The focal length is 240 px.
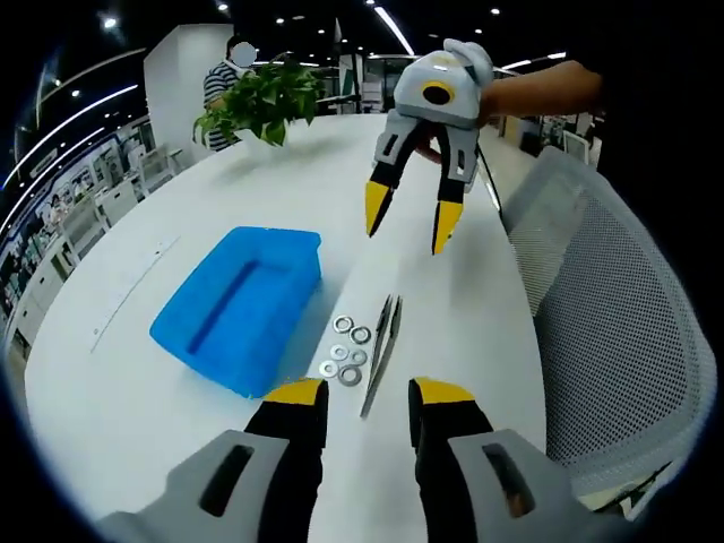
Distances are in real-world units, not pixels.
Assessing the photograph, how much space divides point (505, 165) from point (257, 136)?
3697mm

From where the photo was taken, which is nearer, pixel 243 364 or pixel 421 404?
pixel 421 404

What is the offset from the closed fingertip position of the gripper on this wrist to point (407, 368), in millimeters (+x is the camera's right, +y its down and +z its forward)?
(30, 20, 70)

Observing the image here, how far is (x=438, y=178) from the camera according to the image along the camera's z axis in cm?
47.6

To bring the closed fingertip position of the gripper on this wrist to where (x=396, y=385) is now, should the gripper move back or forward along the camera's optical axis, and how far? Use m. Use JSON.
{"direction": "forward", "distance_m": 0.059}

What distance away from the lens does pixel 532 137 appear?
3407 millimetres

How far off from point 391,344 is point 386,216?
8.46 inches

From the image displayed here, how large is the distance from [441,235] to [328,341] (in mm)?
135

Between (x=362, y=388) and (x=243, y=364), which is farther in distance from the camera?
(x=362, y=388)

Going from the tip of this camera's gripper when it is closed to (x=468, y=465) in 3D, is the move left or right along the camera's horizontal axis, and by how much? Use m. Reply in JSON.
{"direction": "right", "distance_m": 0.023}

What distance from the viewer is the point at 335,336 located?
210 mm

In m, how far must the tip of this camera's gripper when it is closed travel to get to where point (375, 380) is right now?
0.07

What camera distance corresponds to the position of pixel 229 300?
0.24 metres

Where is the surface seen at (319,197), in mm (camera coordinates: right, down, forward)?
(-87, -138, 417)

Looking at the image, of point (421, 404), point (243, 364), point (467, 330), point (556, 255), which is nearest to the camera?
point (421, 404)

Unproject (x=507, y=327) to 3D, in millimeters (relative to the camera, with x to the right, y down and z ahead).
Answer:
(140, 54, 205)

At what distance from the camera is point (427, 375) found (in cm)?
17.9

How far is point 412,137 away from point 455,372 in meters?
0.22

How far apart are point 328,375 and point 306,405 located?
0.10 m

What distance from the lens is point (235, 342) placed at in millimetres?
201

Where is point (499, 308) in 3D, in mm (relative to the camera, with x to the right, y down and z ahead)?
(140, 37, 224)

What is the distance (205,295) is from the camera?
0.708ft

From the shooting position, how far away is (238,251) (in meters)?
0.26

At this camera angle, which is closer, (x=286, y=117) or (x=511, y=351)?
(x=511, y=351)

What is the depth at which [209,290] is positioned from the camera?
0.22 m

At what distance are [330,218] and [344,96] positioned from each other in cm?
180.1

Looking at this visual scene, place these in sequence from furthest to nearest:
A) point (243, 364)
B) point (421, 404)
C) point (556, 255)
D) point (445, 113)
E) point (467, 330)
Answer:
point (556, 255), point (467, 330), point (445, 113), point (243, 364), point (421, 404)
